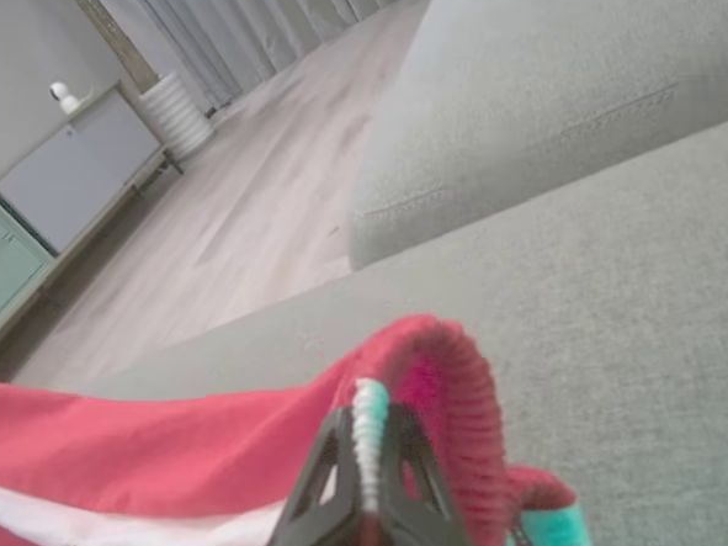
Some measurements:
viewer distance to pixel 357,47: 3.00 m
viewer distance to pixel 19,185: 2.26 m
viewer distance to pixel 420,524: 0.07 m
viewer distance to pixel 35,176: 2.33 m
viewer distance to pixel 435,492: 0.08 m
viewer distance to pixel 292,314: 0.34 m
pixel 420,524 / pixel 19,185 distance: 2.55 m
